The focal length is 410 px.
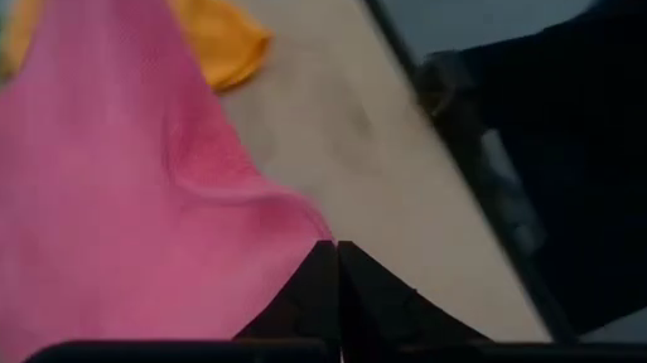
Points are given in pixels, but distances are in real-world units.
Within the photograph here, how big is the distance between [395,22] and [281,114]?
0.183 meters

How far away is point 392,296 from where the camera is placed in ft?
0.241

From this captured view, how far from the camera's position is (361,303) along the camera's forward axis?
75 millimetres

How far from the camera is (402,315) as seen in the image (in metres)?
0.066

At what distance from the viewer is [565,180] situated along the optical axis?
385mm

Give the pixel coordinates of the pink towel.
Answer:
[300, 231]

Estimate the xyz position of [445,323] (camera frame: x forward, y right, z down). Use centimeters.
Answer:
(6.4, 1.9, 2.2)

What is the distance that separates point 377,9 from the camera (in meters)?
0.475

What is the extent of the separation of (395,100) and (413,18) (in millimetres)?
123

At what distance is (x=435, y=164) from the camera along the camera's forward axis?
383mm

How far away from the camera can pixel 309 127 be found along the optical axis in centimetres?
38.8

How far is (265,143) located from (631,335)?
338 millimetres

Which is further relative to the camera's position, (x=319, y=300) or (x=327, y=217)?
(x=327, y=217)

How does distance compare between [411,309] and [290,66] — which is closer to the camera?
[411,309]

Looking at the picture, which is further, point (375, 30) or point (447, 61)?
point (375, 30)

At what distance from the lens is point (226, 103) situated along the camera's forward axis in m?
0.391

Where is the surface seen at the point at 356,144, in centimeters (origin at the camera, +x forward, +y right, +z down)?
(38.5, 3.0, -3.4)

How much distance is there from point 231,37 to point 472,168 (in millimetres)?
260
